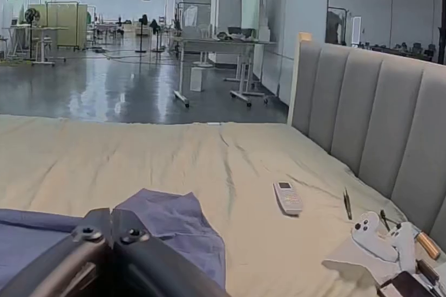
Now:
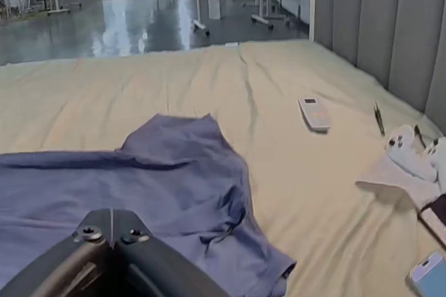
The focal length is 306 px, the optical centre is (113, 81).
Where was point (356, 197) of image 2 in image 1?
[322, 275]
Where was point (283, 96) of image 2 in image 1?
[259, 179]
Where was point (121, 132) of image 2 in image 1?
[108, 202]
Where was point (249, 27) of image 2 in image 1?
[228, 103]
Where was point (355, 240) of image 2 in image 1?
out of view
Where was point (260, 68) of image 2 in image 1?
[239, 150]
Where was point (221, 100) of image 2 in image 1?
[201, 179]
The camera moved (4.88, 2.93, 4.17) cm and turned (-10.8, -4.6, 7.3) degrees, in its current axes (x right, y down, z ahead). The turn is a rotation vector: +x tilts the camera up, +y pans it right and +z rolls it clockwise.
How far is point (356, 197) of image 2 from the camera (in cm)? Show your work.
Same point in image 1: (322, 275)
Lens distortion: too large to triangulate
Estimated depth ≈ 35.2 cm
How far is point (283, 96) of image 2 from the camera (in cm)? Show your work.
Same point in image 1: (259, 179)
Lens distortion: too large to triangulate
Estimated depth ≈ 68.0 cm
